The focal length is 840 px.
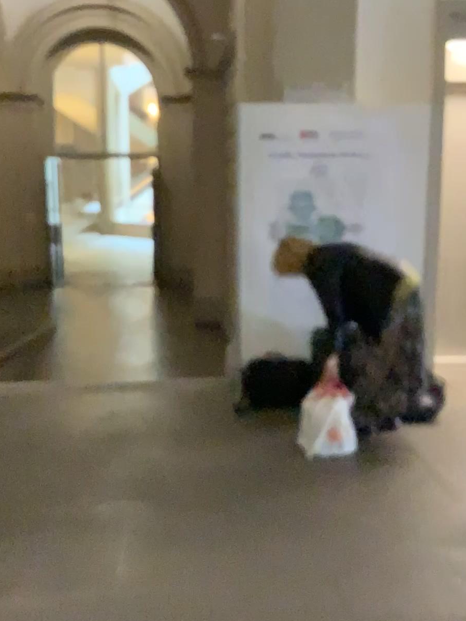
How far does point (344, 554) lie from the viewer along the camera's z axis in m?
3.33

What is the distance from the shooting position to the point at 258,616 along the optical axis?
9.40ft

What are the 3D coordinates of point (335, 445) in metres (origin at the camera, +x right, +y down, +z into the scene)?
(0.55, 0.72, 4.48)

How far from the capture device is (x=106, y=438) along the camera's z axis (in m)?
4.78

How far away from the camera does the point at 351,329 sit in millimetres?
4715

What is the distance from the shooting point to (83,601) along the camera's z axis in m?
2.98

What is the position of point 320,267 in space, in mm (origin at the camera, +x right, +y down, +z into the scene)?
(496, -245, 4760)

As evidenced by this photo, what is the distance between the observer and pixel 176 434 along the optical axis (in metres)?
4.87

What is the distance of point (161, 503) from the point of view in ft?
12.7

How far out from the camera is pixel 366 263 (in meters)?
4.67

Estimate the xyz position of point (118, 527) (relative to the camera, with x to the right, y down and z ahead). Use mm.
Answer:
(-490, 929, 3601)

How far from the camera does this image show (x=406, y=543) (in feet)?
11.3
